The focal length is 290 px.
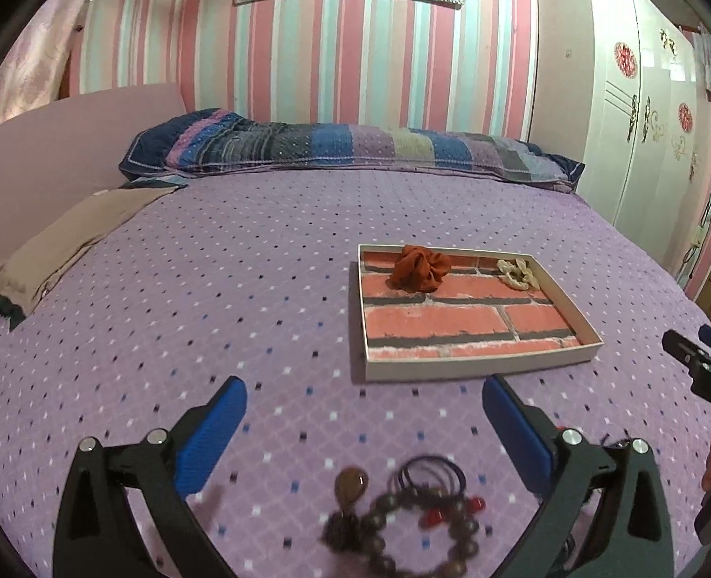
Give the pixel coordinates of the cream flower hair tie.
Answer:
[519,271]

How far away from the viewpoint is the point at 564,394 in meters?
0.253

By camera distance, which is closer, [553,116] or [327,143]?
[327,143]

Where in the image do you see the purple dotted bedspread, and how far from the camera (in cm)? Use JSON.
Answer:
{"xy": [221, 288], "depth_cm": 40.5}

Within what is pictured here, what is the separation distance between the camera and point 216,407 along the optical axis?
85 mm

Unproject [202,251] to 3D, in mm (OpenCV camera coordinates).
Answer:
(-299, -74, 503)

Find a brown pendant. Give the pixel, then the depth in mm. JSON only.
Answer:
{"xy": [350, 486], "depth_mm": 186}

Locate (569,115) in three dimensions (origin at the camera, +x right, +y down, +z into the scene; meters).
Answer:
(1.125, -0.928, 0.993)

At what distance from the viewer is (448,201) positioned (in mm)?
779

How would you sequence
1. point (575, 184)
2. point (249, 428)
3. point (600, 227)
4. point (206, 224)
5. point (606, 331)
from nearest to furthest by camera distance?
point (249, 428)
point (606, 331)
point (206, 224)
point (600, 227)
point (575, 184)

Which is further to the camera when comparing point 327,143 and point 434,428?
point 327,143

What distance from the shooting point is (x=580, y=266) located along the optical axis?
506 mm

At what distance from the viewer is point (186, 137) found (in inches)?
41.44

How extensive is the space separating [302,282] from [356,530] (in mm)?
338

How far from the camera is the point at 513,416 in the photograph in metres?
0.078

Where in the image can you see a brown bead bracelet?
[423, 541]

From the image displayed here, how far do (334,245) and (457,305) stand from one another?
0.246m

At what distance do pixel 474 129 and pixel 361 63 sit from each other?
0.789 meters

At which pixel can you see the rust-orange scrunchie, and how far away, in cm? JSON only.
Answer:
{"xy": [421, 266], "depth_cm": 39.1}

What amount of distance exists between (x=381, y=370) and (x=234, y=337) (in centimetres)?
18.1

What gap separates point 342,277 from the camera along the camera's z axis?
17.13 inches

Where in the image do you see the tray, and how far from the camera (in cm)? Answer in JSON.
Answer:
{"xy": [483, 367], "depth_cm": 27.4}

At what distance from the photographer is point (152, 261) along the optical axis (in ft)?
1.525
